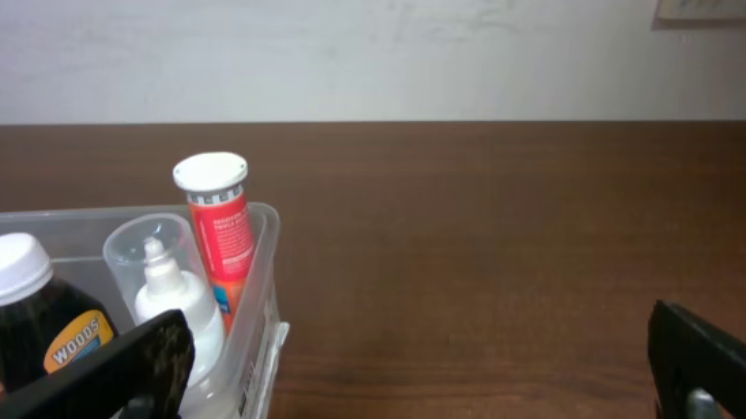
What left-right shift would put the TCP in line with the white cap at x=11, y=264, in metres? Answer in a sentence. The lateral shift required before the jaws line up with the white cap at x=11, y=264 is 0.18 metres left.
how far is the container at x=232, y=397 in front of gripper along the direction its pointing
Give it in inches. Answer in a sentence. To be level with the container at x=232, y=397, the gripper must still advance 2 inches.
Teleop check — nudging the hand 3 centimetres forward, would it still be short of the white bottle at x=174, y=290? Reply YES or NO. YES
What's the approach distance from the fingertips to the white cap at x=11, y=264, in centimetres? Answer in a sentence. The fingertips would draw level with the white cap at x=11, y=264 after a forward move of 9 centimetres.
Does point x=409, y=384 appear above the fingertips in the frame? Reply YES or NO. NO.
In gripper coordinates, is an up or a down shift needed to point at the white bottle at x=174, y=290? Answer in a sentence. In the gripper frame, the vertical direction toward the white bottle at x=174, y=290 is down.
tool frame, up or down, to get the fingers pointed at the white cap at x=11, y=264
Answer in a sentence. In the gripper frame, the vertical direction toward the white cap at x=11, y=264 is down.
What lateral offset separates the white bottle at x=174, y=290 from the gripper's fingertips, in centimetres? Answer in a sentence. The side offset from the fingertips to the white bottle at x=174, y=290 works out to 9 centimetres left.
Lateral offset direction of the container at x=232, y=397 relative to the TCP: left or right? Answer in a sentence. Aligning the TCP with the container at x=232, y=397 requires a shift to the left.
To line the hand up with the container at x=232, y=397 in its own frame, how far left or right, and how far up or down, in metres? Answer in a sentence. The sideways and vertical offset from the gripper's axis to the container at x=232, y=397 is 0.07 metres left and 0.09 metres down.
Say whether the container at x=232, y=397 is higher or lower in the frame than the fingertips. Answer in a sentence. In the frame, the container at x=232, y=397 appears lower than the fingertips.
